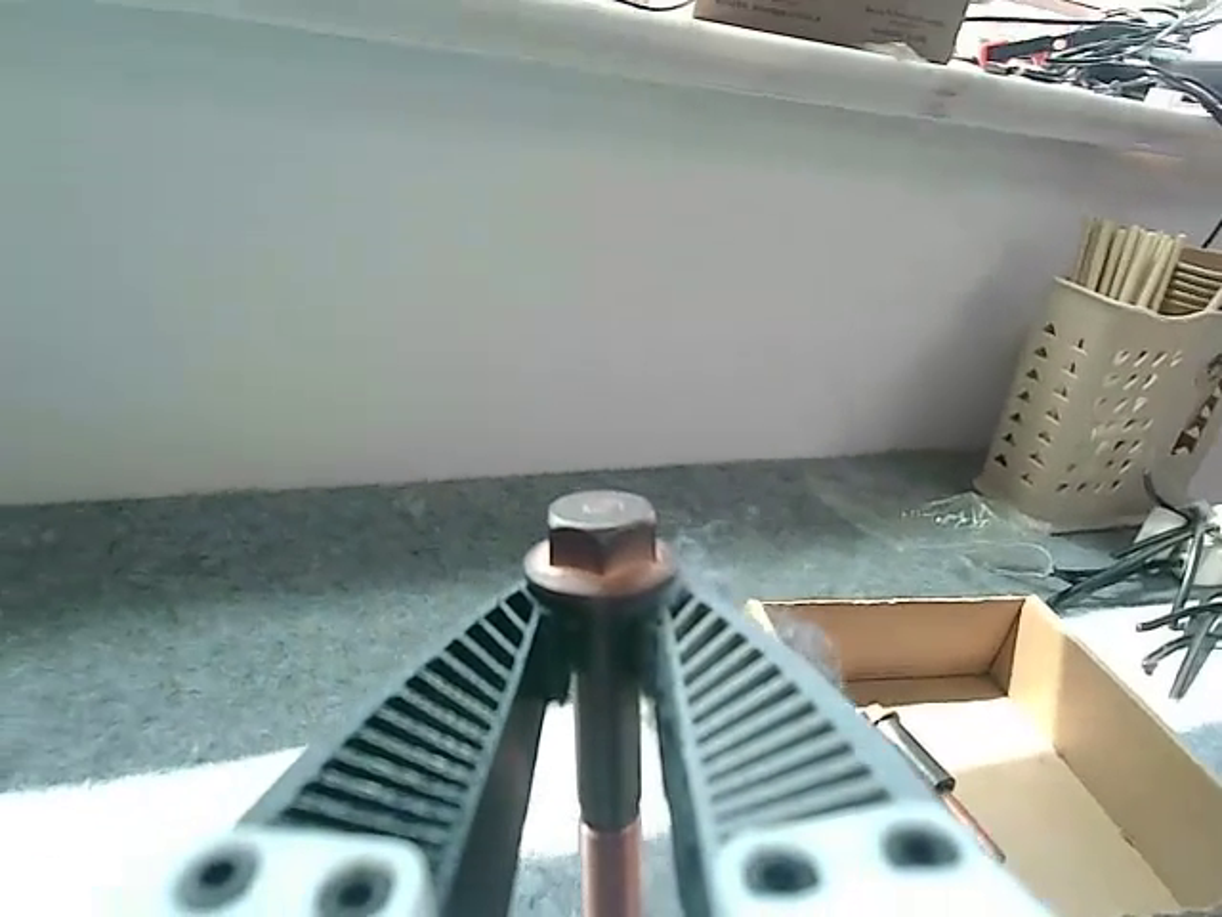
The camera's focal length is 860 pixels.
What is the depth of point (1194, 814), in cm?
32.8
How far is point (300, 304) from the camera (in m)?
0.44
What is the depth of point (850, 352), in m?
0.60
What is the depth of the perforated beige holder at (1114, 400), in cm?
56.6
